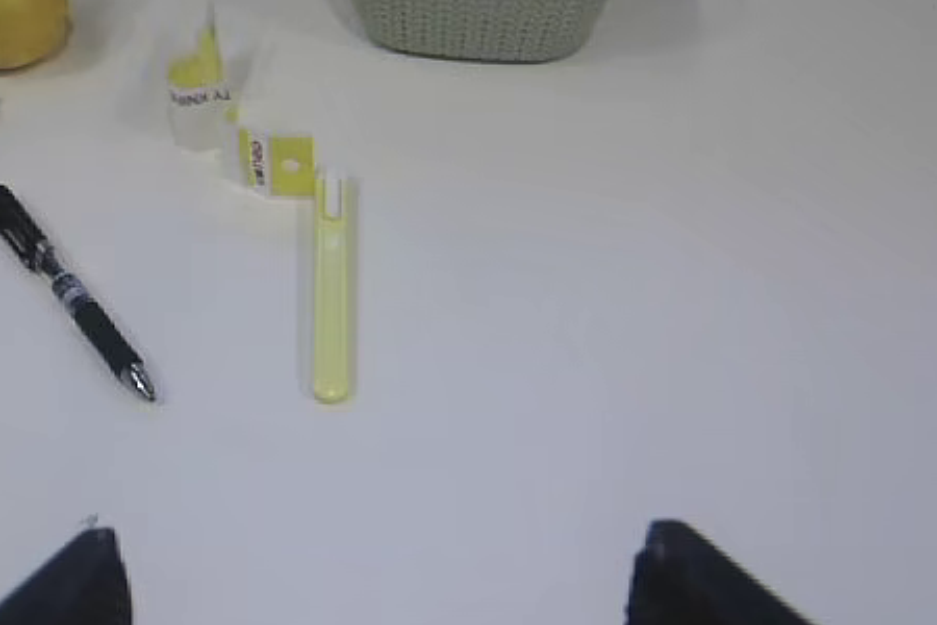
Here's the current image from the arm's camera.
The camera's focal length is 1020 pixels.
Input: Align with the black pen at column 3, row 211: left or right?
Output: Left
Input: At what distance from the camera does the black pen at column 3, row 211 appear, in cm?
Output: Around 44.9cm
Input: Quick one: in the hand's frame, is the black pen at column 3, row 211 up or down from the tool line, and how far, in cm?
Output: Down by 6.2cm
